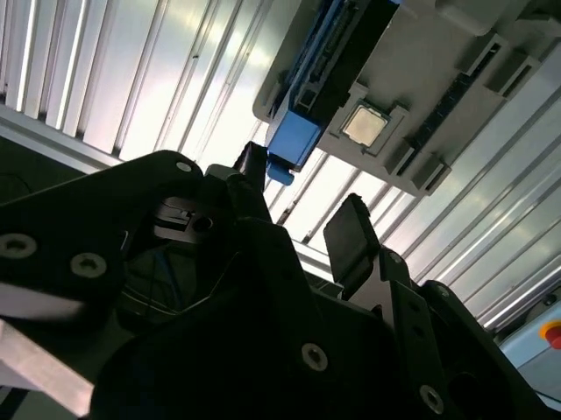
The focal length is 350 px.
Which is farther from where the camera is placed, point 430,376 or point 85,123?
point 85,123

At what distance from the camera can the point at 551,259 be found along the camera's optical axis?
0.428 metres

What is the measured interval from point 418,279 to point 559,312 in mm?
168

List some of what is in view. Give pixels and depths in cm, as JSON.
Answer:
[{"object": "grey holder", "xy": [460, 52], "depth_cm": 30.5}, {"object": "chip", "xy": [364, 125], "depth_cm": 33.0}, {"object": "disk", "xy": [296, 132], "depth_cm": 19.2}]

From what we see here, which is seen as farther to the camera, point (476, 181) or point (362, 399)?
point (476, 181)

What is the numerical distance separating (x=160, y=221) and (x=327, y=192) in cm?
30.4

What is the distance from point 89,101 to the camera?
349 mm

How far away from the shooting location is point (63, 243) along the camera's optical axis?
0.068 metres

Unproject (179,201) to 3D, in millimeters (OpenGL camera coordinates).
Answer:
(-29, 2, -101)

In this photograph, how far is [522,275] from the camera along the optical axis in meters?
0.442

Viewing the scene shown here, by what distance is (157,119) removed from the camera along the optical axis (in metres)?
0.355

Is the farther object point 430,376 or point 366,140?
point 366,140

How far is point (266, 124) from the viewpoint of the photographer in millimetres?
352

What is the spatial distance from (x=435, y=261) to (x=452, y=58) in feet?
0.805

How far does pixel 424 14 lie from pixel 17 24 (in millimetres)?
362

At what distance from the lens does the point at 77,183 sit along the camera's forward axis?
0.085 m

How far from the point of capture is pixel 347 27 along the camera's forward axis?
0.168m

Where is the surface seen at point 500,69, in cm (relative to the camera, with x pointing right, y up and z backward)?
(19.8, 12.4, -30.8)
